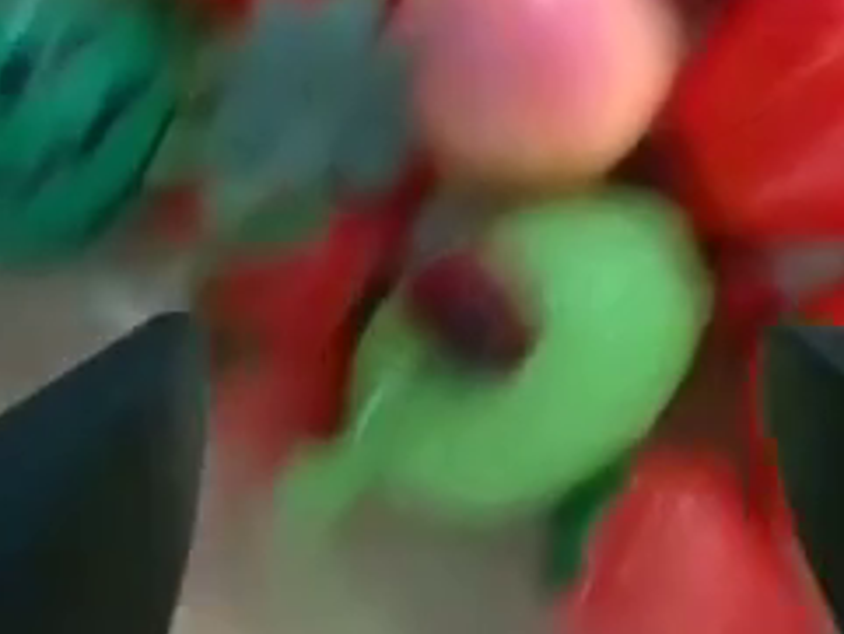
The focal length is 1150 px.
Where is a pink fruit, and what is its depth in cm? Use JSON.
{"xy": [541, 33], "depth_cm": 20.9}
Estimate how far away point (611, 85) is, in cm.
21.1
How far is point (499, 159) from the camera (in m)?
0.215
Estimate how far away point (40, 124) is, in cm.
19.4
